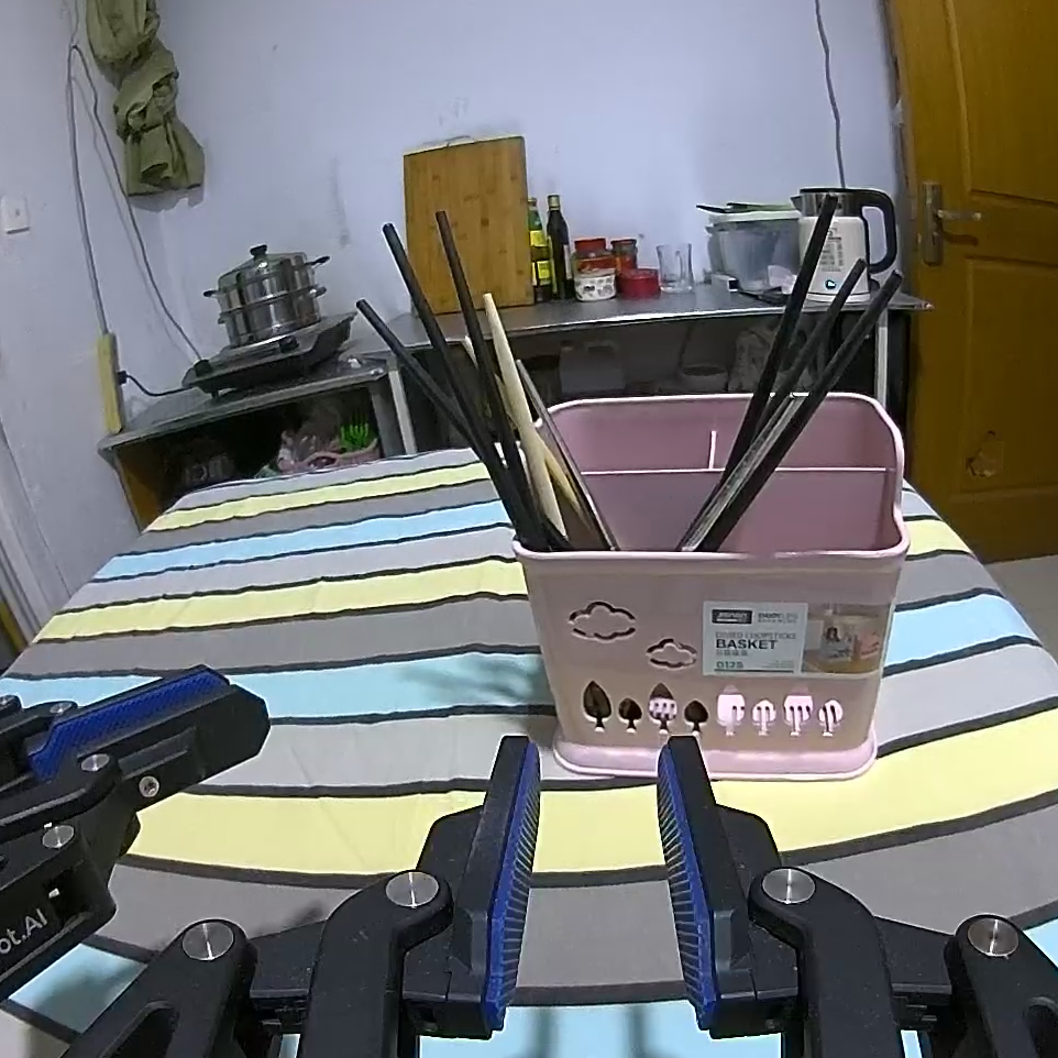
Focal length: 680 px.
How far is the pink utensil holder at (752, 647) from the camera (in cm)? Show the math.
Physical span ≈ 13.7 cm
Edges: (527, 585), (895, 585)
Span in the image = 895 - 527 = 368 px
Depth = focal length × physical span / span in the image = 680 × 13.7 / 368 = 25.3 cm
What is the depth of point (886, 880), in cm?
22.4
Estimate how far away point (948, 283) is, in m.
1.256
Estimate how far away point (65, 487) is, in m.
1.143
